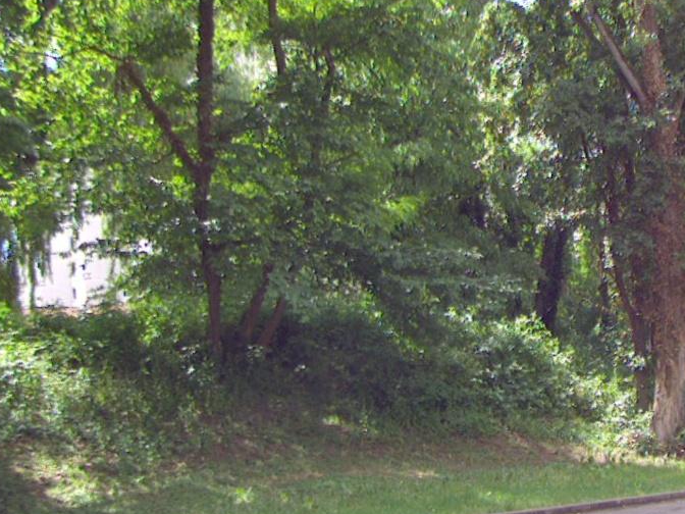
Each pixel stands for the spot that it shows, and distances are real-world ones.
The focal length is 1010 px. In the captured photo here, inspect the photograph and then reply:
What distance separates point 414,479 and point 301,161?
467 centimetres

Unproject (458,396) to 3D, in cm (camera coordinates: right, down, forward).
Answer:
(197, 228, 1700)

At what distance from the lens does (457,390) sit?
55.8 ft

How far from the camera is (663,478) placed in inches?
470

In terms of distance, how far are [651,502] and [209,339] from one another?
7.95m

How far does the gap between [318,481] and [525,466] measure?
356 cm

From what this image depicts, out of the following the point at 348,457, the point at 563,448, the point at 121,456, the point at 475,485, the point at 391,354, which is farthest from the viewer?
the point at 391,354

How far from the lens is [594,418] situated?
17672 mm

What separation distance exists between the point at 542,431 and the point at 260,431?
5.06 metres

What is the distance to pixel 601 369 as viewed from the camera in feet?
67.7

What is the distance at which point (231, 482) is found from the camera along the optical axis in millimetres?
12262

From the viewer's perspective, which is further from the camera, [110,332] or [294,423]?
[110,332]

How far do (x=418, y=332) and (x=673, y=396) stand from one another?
4.41 metres

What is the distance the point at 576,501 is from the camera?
10.1 meters

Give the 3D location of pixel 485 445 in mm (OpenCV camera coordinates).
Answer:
(2243, 2813, 15447)

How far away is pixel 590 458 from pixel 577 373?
327 centimetres

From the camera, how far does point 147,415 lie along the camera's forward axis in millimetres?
13840

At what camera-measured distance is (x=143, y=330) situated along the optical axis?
55.2 ft

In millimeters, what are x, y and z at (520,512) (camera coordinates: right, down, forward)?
(1738, 2389, 9584)

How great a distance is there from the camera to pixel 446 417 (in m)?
16.5

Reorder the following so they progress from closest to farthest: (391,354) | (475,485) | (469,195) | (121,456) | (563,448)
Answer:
(475,485)
(121,456)
(563,448)
(391,354)
(469,195)

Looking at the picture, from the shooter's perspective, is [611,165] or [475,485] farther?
[611,165]
